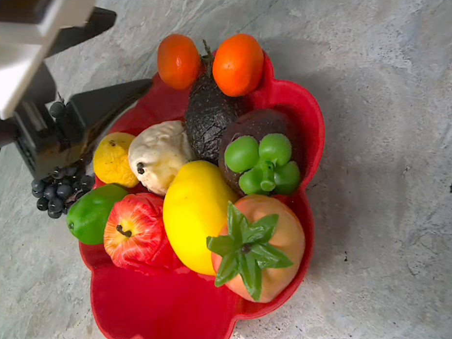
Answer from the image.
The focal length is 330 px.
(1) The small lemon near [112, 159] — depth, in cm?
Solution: I'd estimate 32.6 cm.
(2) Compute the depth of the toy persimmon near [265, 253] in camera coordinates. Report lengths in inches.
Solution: The depth is 7.1 in.
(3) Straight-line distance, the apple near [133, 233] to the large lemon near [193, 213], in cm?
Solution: They're about 6.1 cm apart.
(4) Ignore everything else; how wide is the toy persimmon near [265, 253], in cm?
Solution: Close to 4.6 cm.
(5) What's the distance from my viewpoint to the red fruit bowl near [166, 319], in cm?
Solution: It's about 27.0 cm away.
